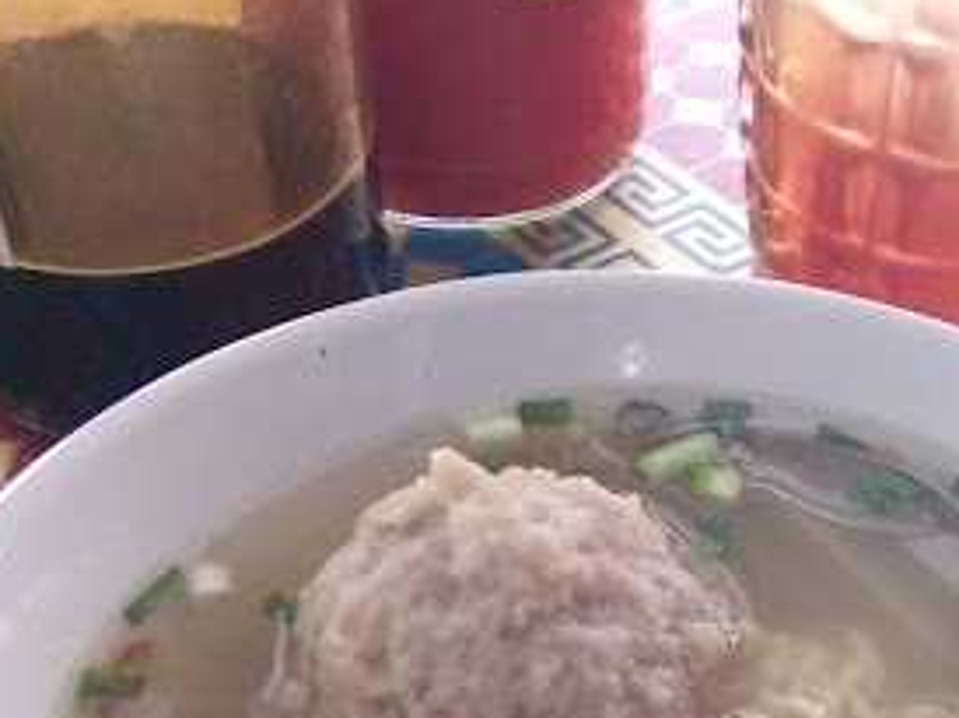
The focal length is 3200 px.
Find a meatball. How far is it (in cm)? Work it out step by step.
Pixel: (505, 646)
Endpoints: (281, 649), (740, 642)
Size in the image = sqrt((740 - 281)**2 + (649 - 642)**2) = 459 px
Actual size ~ 6.0 cm
Distance from the camera = focal length * actual size / size in the image = 3200 * 6.0 / 459 = 41.8 cm
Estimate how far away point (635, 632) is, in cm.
42.5
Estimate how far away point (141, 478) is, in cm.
42.0
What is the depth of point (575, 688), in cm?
41.7
